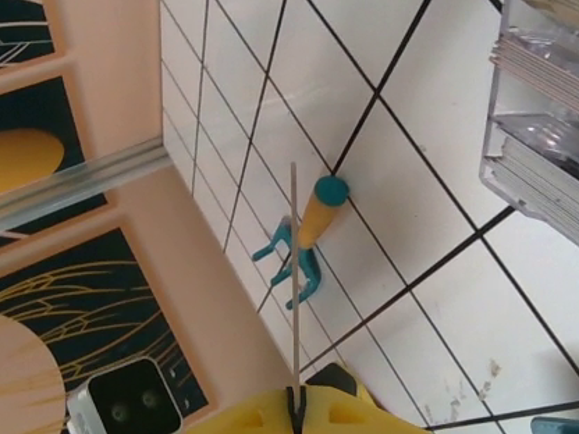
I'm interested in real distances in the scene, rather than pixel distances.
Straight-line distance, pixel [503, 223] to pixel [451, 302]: 8.6 cm.
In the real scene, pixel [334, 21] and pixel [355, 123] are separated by 6.5 cm, point to point.
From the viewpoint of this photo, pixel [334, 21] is 33.0 cm away.
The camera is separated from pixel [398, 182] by 34.3 cm.
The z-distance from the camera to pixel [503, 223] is 27.7 cm.
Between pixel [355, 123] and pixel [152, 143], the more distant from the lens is pixel [152, 143].
